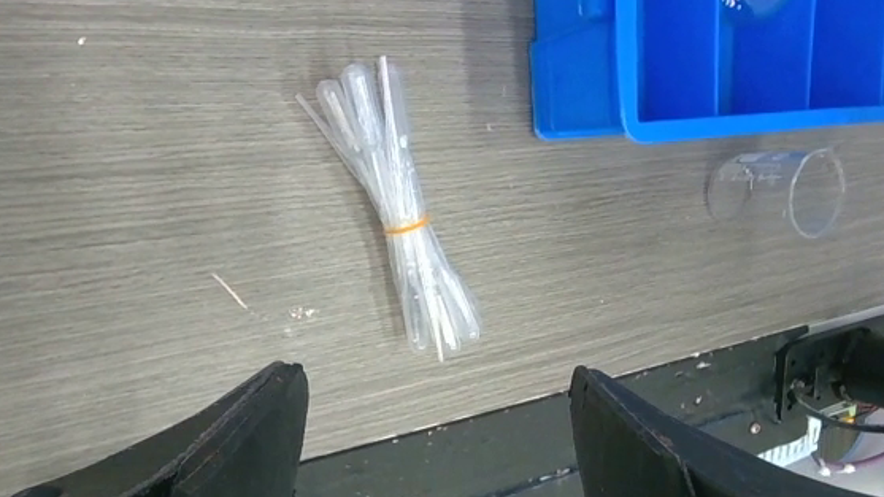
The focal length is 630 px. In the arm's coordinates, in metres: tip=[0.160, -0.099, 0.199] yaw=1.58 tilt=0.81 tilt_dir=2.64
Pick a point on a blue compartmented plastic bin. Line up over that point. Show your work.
Blue compartmented plastic bin: pixel (846, 56)
Spot straight below the gripper: (268, 264)
Error right in the picture ~ 0.400 m
Error up in the picture ~ 0.127 m
Picture right, in the arm's axes = (cos(yaw), sin(yaw)) = (cos(1.58), sin(1.58)) = (-0.009, 1.000)
Picture up, in the arm's axes = (-sin(yaw), cos(yaw)) = (-1.000, -0.009)
Move = error right * picture right + error up * picture up = 0.400 * (-0.009, 1.000) + 0.127 * (-1.000, -0.009) = (-0.131, 0.399) m
New position = tip + move = (0.160, -0.099) + (-0.131, 0.399) = (0.029, 0.300) m
Length of the move = sqrt((-0.131)**2 + 0.399**2) = 0.420 m
Already lined up (within 0.02 m)? 0.420 >= 0.02, so no
